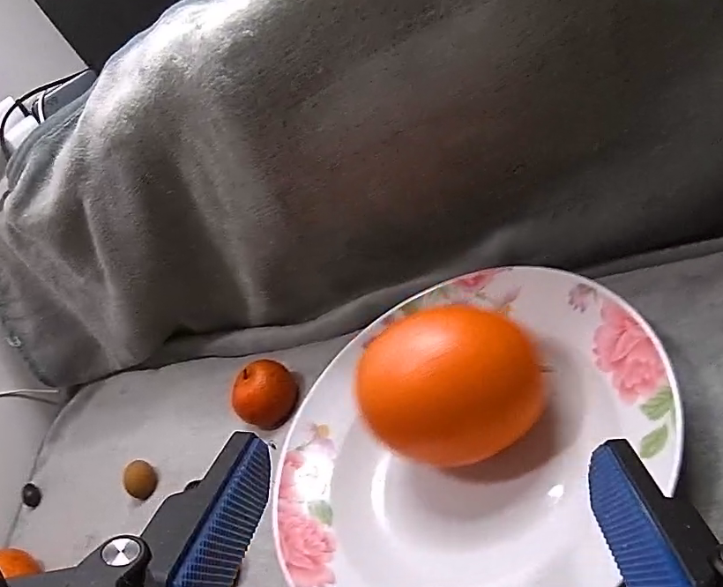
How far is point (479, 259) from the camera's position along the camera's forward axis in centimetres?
28.6

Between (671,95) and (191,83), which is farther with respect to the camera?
(191,83)

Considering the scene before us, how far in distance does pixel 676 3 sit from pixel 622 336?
0.427 feet

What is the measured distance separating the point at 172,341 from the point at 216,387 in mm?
86

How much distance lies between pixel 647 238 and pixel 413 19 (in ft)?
0.492

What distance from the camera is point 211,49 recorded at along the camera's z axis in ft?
0.739

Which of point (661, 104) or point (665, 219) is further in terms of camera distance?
point (665, 219)

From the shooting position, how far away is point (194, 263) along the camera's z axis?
356 millimetres

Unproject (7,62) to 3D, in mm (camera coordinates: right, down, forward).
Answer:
(-457, -289, 535)

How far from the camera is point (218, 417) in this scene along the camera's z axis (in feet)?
1.178

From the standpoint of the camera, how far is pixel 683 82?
0.174m

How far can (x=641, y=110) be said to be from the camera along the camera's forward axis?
0.191 m

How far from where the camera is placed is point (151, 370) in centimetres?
46.1

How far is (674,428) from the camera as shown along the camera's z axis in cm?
15.2

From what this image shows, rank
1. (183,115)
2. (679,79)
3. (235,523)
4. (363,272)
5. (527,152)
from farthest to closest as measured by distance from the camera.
(363,272) → (183,115) → (527,152) → (679,79) → (235,523)

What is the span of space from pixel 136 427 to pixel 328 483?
9.75 inches

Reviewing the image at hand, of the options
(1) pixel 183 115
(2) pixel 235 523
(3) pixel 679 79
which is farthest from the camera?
(1) pixel 183 115

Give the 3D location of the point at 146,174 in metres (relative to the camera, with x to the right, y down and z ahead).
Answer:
(-0.127, -0.069, 0.296)

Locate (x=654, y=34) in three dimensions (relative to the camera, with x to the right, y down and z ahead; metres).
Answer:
(0.106, -0.098, 0.164)

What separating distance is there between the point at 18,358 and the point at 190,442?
1.048 ft

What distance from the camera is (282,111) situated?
0.764 feet

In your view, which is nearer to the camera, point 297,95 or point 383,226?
point 297,95

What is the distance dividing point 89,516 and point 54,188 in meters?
0.257
